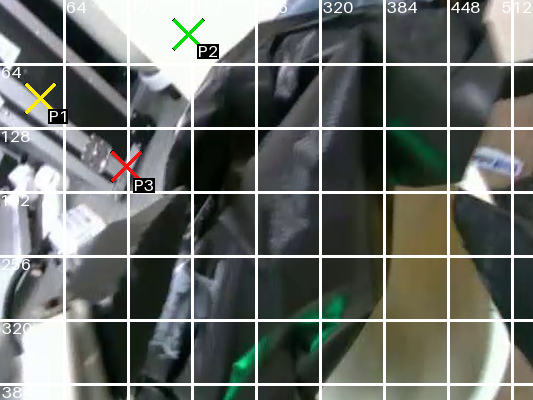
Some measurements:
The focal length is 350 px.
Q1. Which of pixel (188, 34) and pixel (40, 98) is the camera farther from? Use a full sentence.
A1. Measured from the camera, the farther of pixel (188, 34) and pixel (40, 98) is pixel (40, 98).

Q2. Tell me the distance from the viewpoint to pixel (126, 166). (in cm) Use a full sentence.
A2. As far as I can tell, pixel (126, 166) is 120.6 cm from the camera.

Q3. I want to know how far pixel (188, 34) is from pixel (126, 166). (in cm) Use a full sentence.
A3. A straight line from pixel (188, 34) to pixel (126, 166) would be 63.7 cm long.

